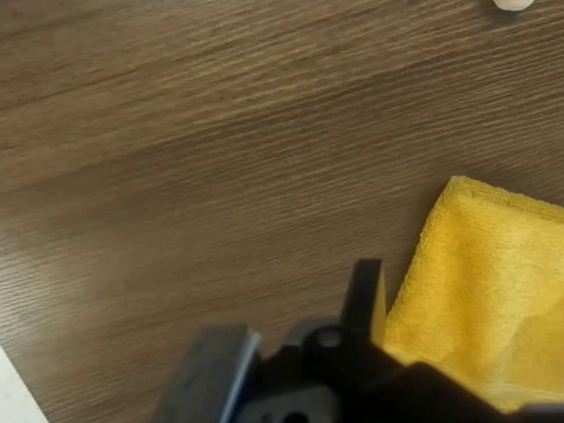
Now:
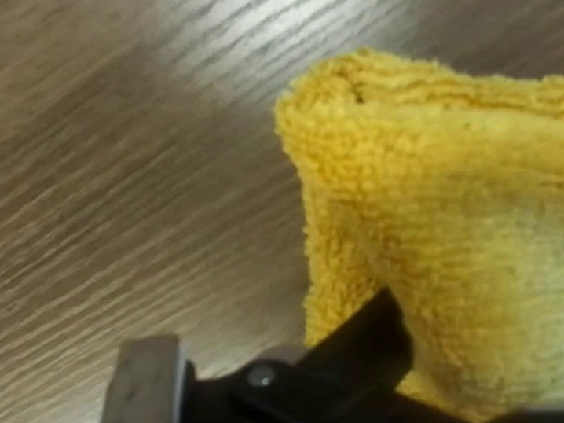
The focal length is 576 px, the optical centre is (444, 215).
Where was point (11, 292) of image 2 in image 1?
[95, 219]
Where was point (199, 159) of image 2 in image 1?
[205, 184]
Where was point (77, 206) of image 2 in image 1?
[141, 190]
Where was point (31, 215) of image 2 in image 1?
[116, 189]
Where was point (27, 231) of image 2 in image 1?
[112, 195]
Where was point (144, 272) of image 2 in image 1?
[166, 223]
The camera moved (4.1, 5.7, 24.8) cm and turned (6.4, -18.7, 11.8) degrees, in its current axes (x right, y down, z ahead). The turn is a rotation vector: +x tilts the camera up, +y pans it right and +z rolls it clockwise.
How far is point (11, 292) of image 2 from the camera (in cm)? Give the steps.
Same point in image 1: (95, 219)
Lens distortion: small
Corrected for the turn = (95, 219) rotated by (-6.4, 18.7, -11.8) degrees = (326, 325)
Shift in x = 326 - 11 = 315 px
Pixels from centre = 326 - 444 = -118 px
Depth = (focal length * move right - pixels from centre * move ahead) / shift = (576 * 4.1 - (-118) * 24.8) / 315 = (2361.6 - (-2926.4)) / 315 = 5288 / 315 = 16.8 cm
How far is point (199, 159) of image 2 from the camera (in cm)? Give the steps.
Same point in image 1: (205, 184)
Lens distortion: small
Corrected for the turn = (205, 184) rotated by (-6.4, 18.7, -11.8) degrees = (409, 276)
Shift in x = 409 - 199 = 210 px
Pixels from centre = 409 - 444 = -35 px
Depth = (focal length * move right - pixels from centre * move ahead) / shift = (576 * 4.1 - (-35) * 24.8) / 210 = (2361.6 - (-868)) / 210 = 3229.6 / 210 = 15.4 cm
